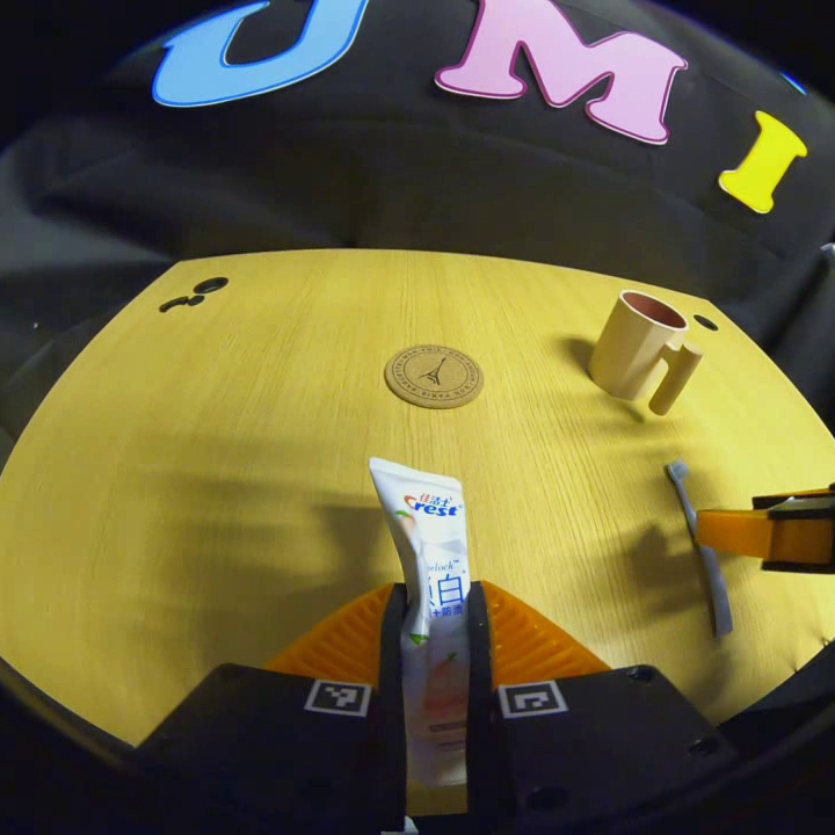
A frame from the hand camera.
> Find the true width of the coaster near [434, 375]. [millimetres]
86 mm
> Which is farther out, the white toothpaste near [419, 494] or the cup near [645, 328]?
the cup
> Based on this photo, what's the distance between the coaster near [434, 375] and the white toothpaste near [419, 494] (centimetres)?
20 cm
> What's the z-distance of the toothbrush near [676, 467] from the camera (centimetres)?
28 cm
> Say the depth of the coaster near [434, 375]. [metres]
0.33 m
